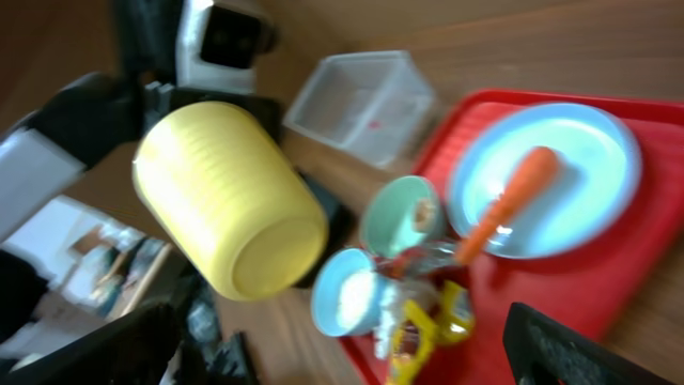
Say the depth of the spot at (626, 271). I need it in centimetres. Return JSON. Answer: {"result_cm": 28.6}
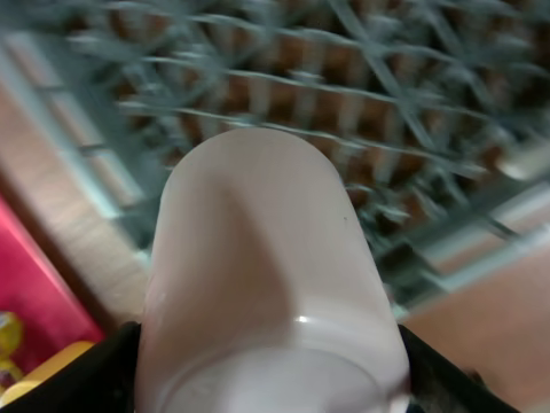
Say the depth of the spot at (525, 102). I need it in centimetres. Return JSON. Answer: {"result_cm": 29.6}
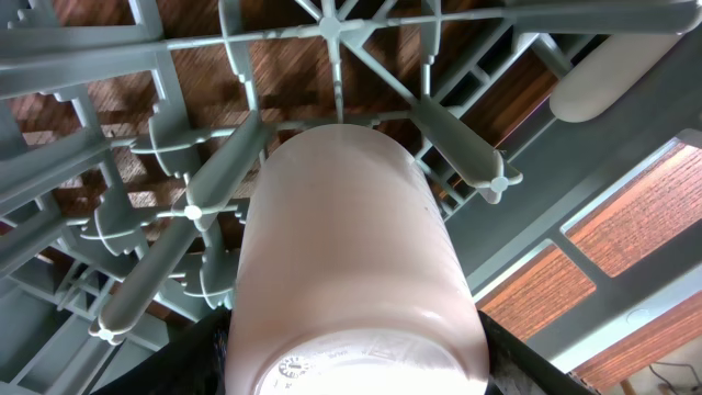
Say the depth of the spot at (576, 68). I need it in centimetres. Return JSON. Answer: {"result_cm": 14.3}
